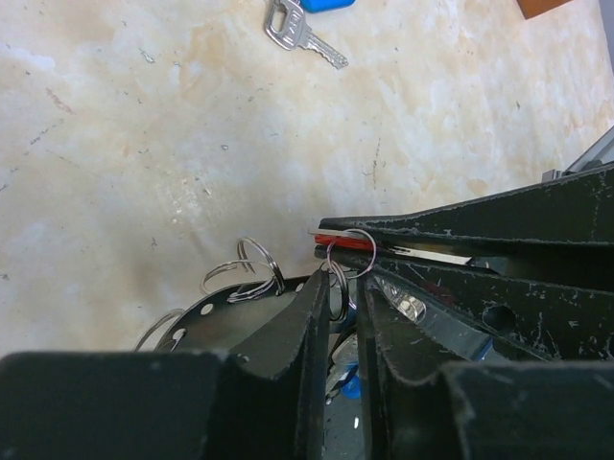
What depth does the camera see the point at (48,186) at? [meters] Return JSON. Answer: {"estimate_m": 0.152}
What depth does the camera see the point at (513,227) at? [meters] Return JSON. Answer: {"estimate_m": 0.109}
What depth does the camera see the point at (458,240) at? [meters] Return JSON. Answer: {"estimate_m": 0.122}
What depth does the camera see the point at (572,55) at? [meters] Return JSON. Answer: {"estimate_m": 0.432}
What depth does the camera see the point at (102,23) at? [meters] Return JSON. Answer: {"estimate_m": 0.165}
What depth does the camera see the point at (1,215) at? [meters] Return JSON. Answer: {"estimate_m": 0.145}
